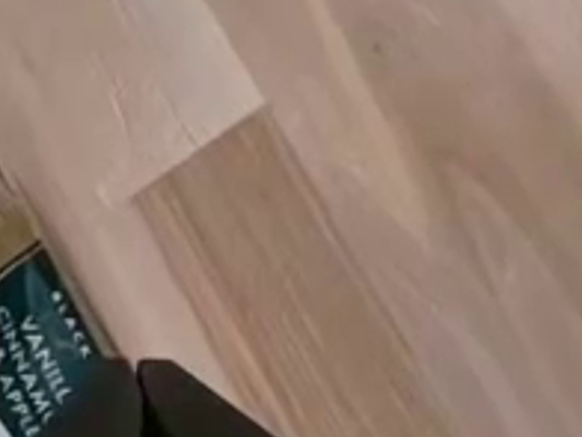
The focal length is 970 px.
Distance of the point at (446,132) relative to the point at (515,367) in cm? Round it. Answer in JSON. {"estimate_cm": 3}
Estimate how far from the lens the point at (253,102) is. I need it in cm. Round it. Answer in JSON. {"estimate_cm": 16}
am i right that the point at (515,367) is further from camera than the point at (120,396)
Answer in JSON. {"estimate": true}
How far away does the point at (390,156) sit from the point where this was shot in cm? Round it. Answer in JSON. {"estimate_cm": 15}
